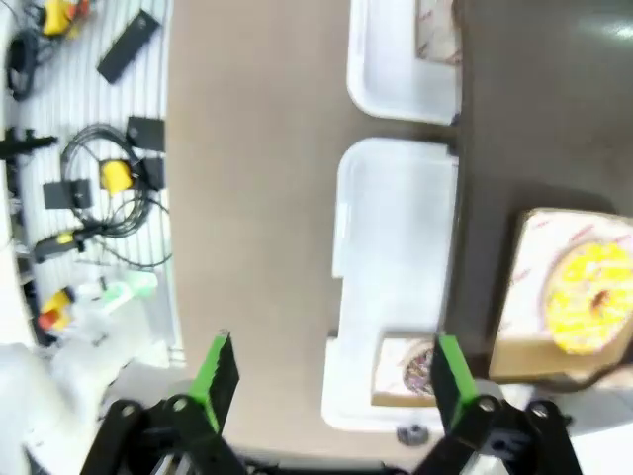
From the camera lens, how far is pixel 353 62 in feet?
1.247

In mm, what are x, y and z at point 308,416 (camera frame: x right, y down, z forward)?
(-23, 298, 579)

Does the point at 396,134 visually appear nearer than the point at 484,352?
No

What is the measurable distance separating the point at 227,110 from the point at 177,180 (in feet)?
0.395

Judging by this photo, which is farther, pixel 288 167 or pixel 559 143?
pixel 288 167

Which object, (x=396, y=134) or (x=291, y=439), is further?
(x=291, y=439)

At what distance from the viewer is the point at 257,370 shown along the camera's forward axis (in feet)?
1.820

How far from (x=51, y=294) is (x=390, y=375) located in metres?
0.819

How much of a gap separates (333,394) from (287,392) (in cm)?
8.2

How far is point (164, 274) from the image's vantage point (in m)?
0.676

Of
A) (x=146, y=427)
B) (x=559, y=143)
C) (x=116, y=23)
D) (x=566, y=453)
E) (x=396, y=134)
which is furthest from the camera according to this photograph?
(x=116, y=23)

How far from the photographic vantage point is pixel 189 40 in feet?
1.316

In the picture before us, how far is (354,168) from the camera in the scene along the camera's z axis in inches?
16.53

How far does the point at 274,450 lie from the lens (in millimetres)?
616

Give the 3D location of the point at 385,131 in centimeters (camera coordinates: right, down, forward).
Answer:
(7.9, -14.1, 42.4)

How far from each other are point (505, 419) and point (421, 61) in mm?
412

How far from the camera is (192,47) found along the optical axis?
404mm

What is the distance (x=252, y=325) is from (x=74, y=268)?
49.7 cm

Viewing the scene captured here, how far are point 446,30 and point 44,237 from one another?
2.950ft

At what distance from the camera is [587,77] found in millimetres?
229

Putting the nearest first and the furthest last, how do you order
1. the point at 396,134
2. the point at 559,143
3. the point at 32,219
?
the point at 559,143 < the point at 396,134 < the point at 32,219

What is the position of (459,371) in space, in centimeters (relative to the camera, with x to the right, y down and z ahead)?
(4.5, 4.1, 10.5)

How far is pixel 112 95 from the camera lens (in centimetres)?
56.7
